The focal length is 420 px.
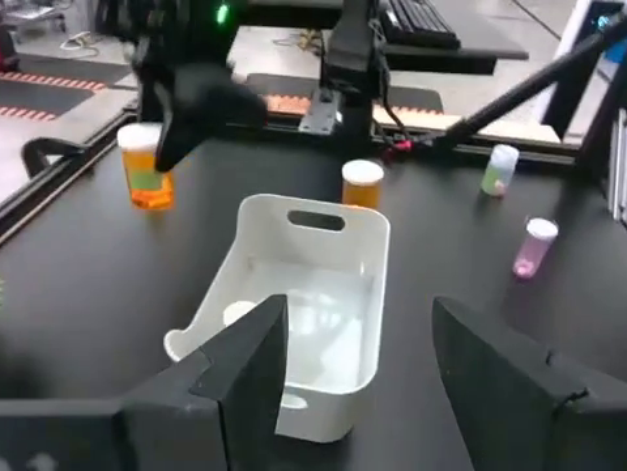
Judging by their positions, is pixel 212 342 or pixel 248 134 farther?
pixel 248 134

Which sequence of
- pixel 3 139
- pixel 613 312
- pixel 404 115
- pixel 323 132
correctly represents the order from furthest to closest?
pixel 3 139 → pixel 404 115 → pixel 323 132 → pixel 613 312

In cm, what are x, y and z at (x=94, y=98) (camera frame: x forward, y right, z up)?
(266.2, -136.3, 85.1)

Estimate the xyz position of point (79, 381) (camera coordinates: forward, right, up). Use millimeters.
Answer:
(339, -187, -117)

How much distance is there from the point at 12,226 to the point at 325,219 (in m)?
0.355

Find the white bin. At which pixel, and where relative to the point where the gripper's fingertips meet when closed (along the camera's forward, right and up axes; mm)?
[320, 228], offset (348, -5, 28)

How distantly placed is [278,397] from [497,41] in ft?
3.517

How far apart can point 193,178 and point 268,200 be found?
0.211 metres

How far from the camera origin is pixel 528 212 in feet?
1.779

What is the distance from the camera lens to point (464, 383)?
86 mm

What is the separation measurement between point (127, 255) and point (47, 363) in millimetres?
135

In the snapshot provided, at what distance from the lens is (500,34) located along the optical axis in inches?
39.14

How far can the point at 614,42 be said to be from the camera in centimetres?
52.3

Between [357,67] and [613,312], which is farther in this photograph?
[357,67]

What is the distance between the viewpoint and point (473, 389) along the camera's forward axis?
0.082m

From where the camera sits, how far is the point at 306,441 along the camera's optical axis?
1.009 ft

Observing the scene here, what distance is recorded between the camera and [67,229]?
19.09 inches

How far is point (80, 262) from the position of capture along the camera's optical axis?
0.444 metres
